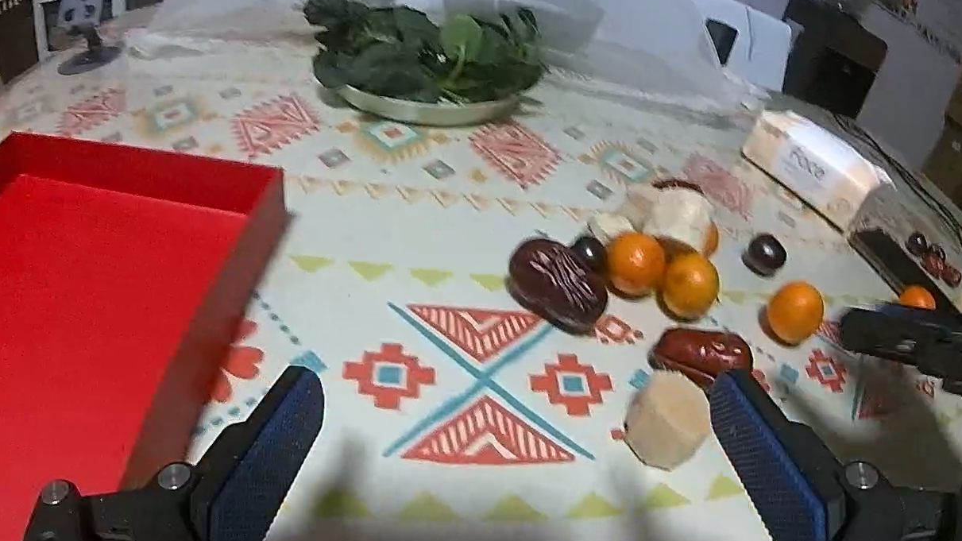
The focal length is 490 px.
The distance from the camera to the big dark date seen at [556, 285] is 21.8 centimeters.
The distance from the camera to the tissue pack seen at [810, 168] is 40.2 centimeters.
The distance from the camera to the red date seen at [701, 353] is 20.7 centimeters.
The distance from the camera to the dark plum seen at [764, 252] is 29.6 centimeters.
